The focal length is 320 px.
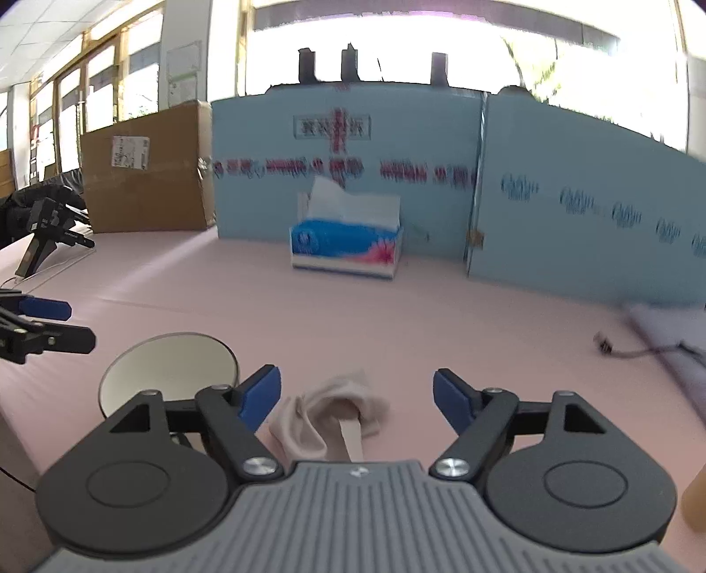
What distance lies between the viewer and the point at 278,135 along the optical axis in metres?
0.50

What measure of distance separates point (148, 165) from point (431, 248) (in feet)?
2.06

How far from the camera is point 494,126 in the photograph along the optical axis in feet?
1.22

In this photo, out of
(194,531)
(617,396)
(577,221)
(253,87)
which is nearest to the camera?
(194,531)

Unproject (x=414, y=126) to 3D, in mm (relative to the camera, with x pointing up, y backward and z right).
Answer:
(255, -455, 91)

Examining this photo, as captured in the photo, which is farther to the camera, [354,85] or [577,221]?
[354,85]

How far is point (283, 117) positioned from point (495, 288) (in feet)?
1.43

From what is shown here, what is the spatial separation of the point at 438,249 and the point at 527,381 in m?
0.30

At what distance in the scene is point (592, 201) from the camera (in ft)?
1.18

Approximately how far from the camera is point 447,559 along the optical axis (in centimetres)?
3.4

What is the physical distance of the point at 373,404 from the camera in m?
0.23

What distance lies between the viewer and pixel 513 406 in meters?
0.08

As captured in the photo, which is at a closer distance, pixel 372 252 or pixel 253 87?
pixel 372 252

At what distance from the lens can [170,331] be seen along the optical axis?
0.33m

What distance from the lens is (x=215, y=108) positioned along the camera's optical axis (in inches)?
19.49

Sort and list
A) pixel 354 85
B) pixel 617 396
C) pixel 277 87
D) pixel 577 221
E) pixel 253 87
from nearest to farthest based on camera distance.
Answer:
pixel 617 396
pixel 577 221
pixel 354 85
pixel 277 87
pixel 253 87

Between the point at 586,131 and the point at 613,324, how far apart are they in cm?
27.3

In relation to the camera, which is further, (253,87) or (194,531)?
(253,87)

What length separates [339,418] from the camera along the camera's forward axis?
0.21 meters

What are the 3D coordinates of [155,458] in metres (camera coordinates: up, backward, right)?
(-0.034, -0.052, -0.041)

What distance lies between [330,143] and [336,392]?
0.41 meters

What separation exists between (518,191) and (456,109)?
15.8cm

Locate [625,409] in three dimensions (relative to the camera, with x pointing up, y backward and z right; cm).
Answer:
(-11.7, -22.8, 26.9)
